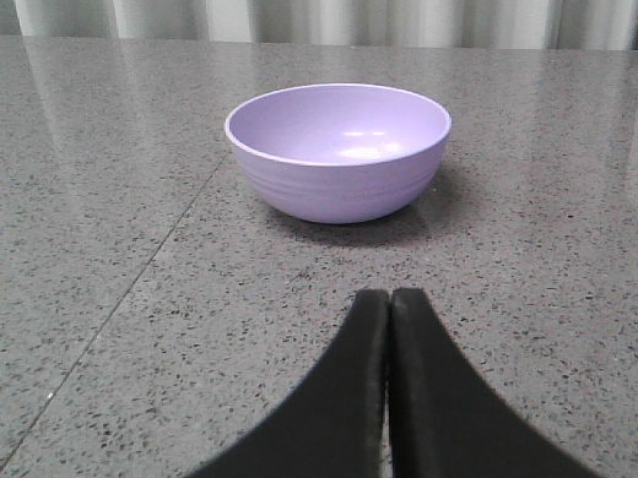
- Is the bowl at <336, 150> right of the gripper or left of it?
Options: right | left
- left
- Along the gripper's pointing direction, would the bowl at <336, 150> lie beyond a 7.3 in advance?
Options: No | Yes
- Yes
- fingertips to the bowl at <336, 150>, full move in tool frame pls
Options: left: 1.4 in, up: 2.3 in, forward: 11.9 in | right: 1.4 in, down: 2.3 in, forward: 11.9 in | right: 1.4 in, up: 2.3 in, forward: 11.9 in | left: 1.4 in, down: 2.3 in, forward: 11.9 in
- left: 1.4 in, down: 2.3 in, forward: 11.9 in
